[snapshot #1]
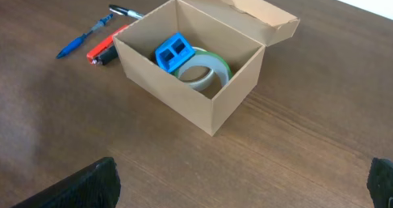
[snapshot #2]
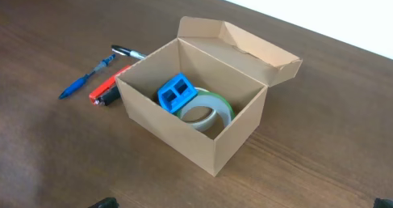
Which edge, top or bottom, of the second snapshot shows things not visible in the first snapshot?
Top
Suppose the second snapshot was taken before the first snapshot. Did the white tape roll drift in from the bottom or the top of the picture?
The bottom
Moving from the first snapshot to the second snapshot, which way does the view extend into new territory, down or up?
Up
